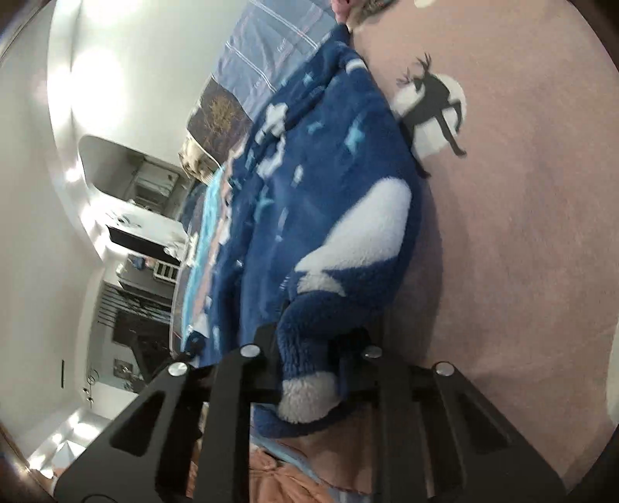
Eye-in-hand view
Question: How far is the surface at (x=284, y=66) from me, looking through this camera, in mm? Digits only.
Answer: 842

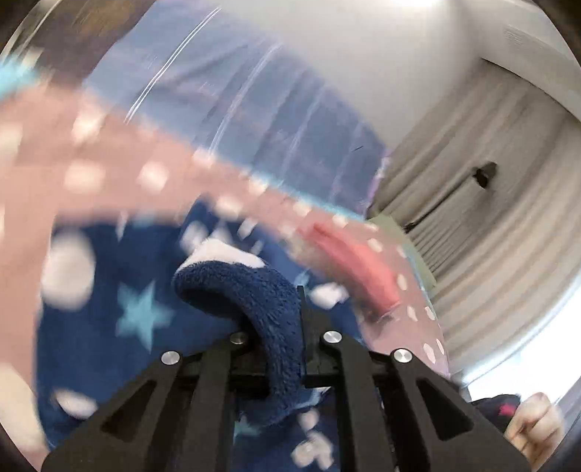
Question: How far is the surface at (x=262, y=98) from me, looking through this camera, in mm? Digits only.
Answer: 749

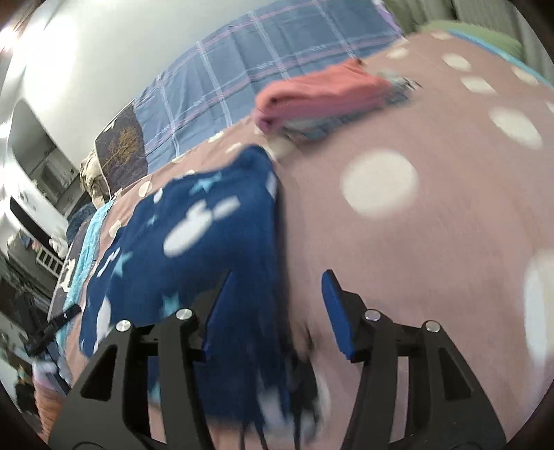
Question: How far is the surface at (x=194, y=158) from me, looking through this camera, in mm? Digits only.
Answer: 721

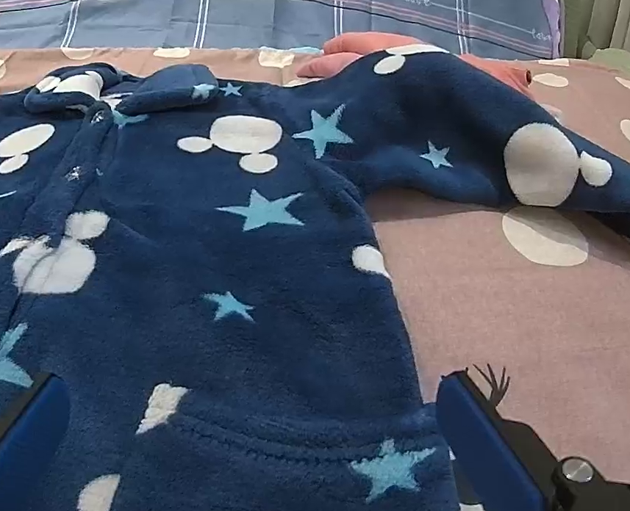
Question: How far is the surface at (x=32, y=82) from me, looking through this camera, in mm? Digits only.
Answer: 591

